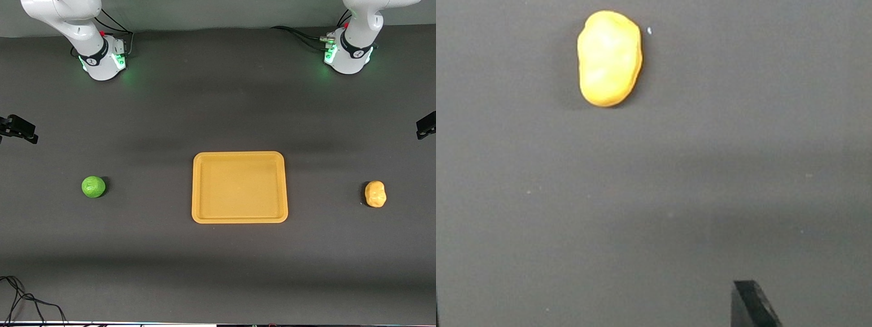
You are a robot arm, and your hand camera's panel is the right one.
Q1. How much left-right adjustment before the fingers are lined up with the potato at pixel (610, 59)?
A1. 0.3 cm right.

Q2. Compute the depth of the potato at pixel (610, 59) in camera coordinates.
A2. 47.4 cm.

